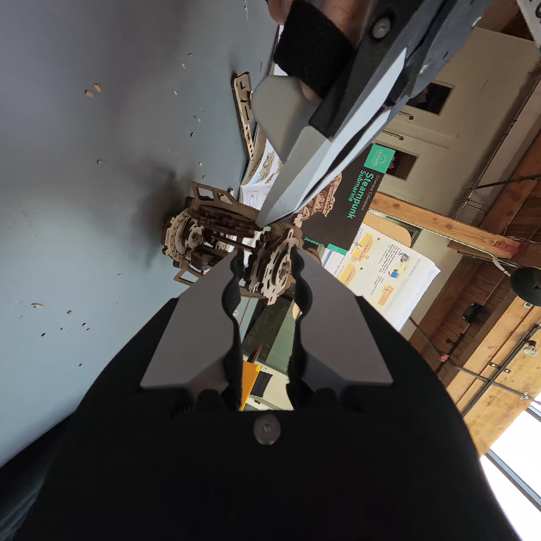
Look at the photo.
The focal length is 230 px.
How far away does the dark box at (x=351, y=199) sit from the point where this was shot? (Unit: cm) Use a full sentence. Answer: The dark box at (x=351, y=199) is at a depth of 41.6 cm.
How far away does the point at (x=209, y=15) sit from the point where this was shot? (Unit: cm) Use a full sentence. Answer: The point at (x=209, y=15) is at a depth of 13.0 cm.
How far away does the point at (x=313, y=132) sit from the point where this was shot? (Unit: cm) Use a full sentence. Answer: The point at (x=313, y=132) is at a depth of 10.5 cm.
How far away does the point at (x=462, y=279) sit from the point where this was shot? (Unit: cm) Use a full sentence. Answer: The point at (x=462, y=279) is at a depth of 375.5 cm.
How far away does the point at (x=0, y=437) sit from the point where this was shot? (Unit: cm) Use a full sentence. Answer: The point at (x=0, y=437) is at a depth of 11.5 cm.
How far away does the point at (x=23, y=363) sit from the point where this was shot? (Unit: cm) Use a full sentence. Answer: The point at (x=23, y=363) is at a depth of 11.1 cm.
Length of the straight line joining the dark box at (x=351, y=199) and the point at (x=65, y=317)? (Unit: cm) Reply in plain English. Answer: Straight-line distance, the dark box at (x=351, y=199) to the point at (x=65, y=317): 42.2 cm.
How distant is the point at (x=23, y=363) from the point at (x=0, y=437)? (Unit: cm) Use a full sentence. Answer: From the point at (x=0, y=437) to the point at (x=23, y=363) it is 4.3 cm.
